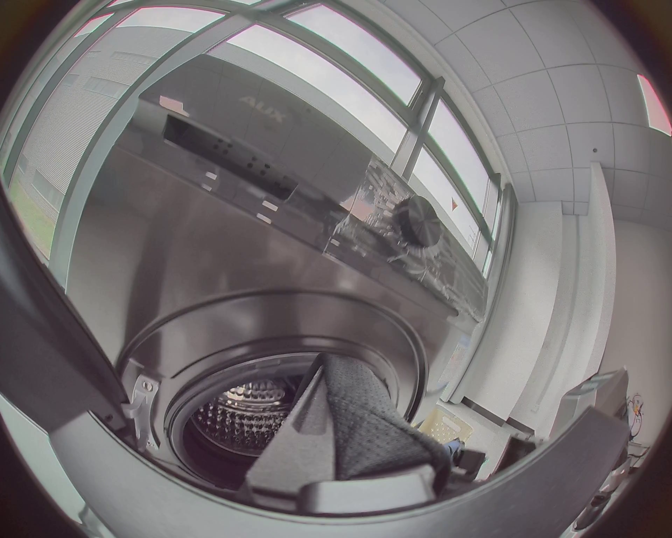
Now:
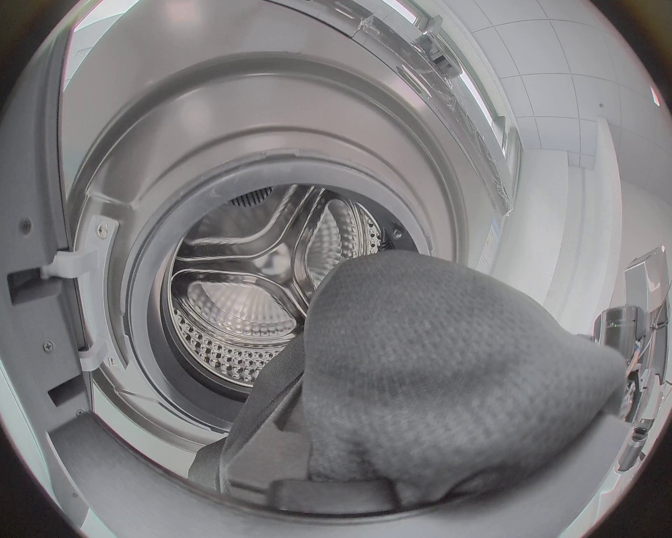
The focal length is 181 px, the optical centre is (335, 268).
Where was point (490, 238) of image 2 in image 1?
[457, 350]
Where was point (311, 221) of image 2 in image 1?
hidden
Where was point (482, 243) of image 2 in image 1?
[446, 359]
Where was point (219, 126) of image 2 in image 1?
[221, 342]
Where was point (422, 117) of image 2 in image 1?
[387, 299]
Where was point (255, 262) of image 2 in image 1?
hidden
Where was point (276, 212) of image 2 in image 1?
hidden
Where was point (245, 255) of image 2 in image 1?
hidden
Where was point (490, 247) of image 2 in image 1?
[457, 356]
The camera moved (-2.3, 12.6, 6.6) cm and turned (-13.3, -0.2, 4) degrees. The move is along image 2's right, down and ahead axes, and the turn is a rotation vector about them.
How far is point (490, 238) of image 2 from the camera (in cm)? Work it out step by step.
Same point in image 1: (457, 350)
Lens distortion: too large to triangulate
Depth ≈ 25.9 cm
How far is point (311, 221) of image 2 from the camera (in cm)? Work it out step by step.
Same point in image 1: hidden, so can't triangulate
Depth ≈ 42.3 cm
